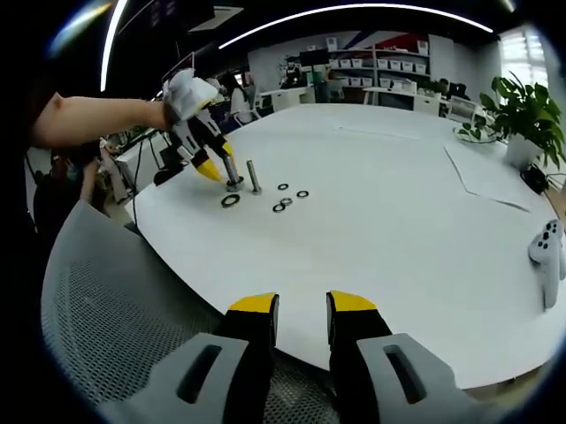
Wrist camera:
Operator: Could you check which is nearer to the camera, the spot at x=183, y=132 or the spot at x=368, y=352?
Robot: The spot at x=368, y=352, I think.
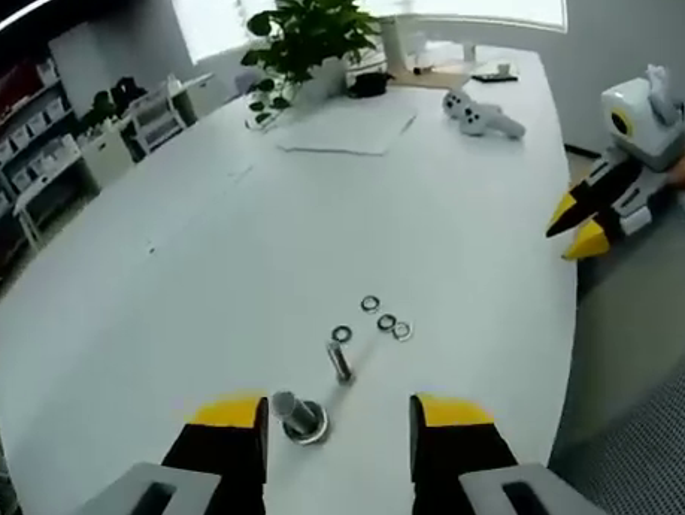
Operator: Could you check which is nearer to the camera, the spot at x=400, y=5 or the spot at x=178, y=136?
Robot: The spot at x=178, y=136, I think.
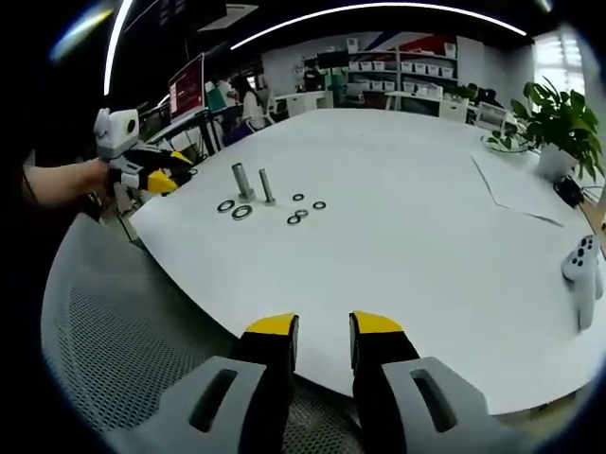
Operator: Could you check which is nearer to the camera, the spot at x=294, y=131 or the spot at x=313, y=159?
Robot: The spot at x=313, y=159, I think.
